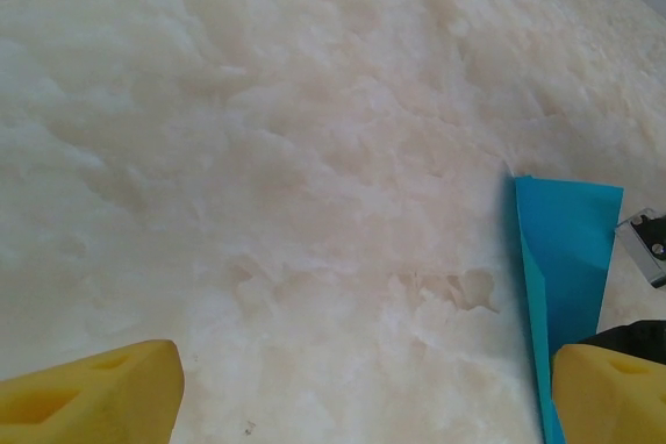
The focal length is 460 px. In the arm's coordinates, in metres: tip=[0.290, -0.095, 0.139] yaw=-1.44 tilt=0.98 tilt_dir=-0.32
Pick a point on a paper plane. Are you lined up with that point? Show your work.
Paper plane: at (563, 253)
Going straight down, the gripper lands at: (201, 373)
Offset right in the picture ≈ 0.214 m
Offset up in the picture ≈ 0.078 m
Picture right, in the arm's axes = (cos(yaw), sin(yaw)) = (cos(-1.44), sin(-1.44)) = (0.130, -0.991)
Picture up, in the arm's axes = (-sin(yaw), cos(yaw)) = (0.991, 0.130)
Move = offset right × picture right + offset up × picture up = 0.214 × (0.130, -0.991) + 0.078 × (0.991, 0.130) = (0.105, -0.202) m
New position = tip + move = (0.290, -0.095) + (0.105, -0.202) = (0.395, -0.297) m
Length of the move = √(0.105² + (-0.202)²) = 0.228 m
Lined up (within 0.02 m)? 0.228 ≥ 0.02, so no
